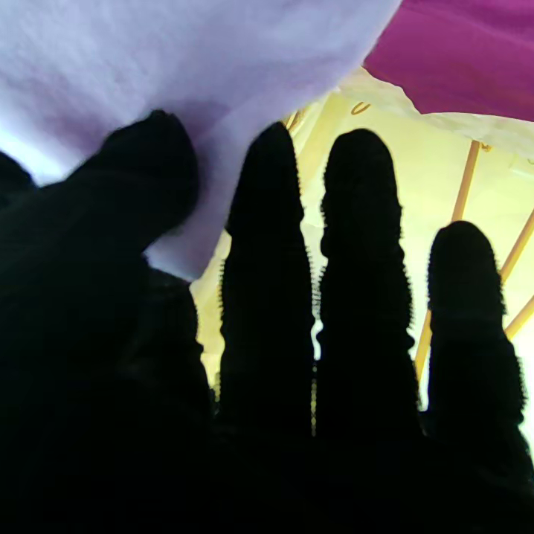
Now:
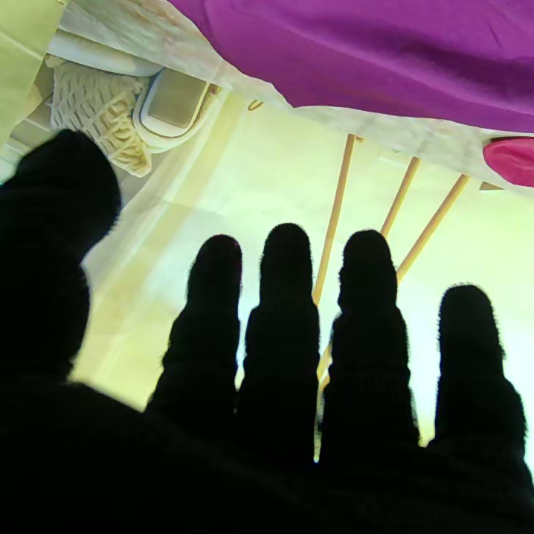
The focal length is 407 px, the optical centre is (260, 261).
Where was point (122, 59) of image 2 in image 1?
hidden
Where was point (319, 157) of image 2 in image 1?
[435, 166]
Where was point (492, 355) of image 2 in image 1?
on the gripper
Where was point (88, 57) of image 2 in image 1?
hidden
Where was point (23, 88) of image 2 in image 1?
hidden
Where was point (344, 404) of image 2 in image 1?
on the gripper
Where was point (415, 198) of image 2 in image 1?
out of view
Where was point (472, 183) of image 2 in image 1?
out of view
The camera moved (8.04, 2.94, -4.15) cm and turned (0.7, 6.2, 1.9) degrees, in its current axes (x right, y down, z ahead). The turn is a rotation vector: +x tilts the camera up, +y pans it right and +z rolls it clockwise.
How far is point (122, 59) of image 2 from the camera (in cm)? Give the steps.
Match in image 1: hidden, so can't triangulate
Depth by eye ~ 67.7 cm
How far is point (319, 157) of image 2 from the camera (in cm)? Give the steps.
Match in image 1: (435, 166)
Lens distortion: small
With the camera's turn undone = (435, 166) rotated by (-0.7, -6.2, -1.9) degrees = (382, 170)
Disparity in x = 382 - 319 = 63 px
Pixels from centre = 382 - 260 = 122 px
Depth = (focal length * move right - pixels from centre * move ahead) / disparity = (407 * 8.04 - 122 * (-4.15)) / 63 = (3272.28 - (-506.3)) / 63 = 3778.58 / 63 = 60.0 cm
